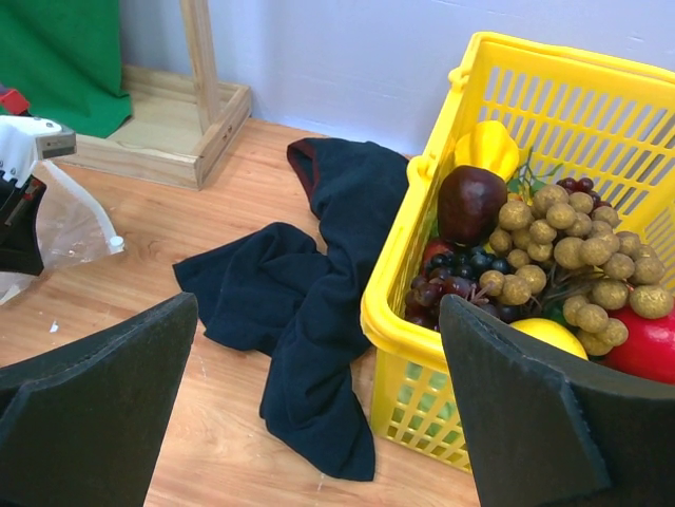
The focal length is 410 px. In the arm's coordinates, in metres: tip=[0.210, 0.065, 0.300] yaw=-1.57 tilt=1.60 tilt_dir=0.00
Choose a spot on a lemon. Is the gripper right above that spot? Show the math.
Lemon: pixel (544, 330)
Going straight down, the gripper lands at: (297, 490)
Gap right in the picture ~ 0.196 m
Gap up in the picture ~ 0.092 m
Picture right, in the arm's axes = (cos(yaw), sin(yaw)) = (cos(-1.57), sin(-1.57)) = (0.001, -1.000)
Picture up, in the arm's axes = (-sin(yaw), cos(yaw)) = (1.000, 0.001)
Move = gap right * picture right + gap up * picture up = 0.196 * (0.001, -1.000) + 0.092 * (1.000, 0.001) = (0.092, -0.196) m
Goal = tip + move = (0.210, 0.065) + (0.092, -0.196) = (0.302, -0.131) m
Length of the move = sqrt(0.092**2 + (-0.196)**2) = 0.217 m
Lined up (within 0.02 m)? 0.217 >= 0.02, so no
